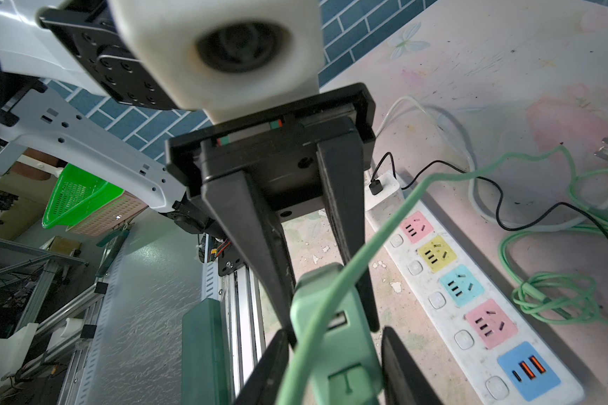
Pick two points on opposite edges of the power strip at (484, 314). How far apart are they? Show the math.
Real span ≈ 7.9 cm
Endpoints: (447, 347), (505, 296)
Apparent span = √((505 - 447)² + (347 - 296)²) = 77 px
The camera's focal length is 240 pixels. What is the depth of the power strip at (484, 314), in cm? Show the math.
Depth = focal length × real span / apparent span = 240 × 7.9 / 77 = 24.6 cm
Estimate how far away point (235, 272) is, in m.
0.479
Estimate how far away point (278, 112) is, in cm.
11.0
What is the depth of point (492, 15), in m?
0.471
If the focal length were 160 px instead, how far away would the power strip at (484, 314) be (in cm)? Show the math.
Depth = focal length × real span / apparent span = 160 × 7.9 / 77 = 16.4 cm
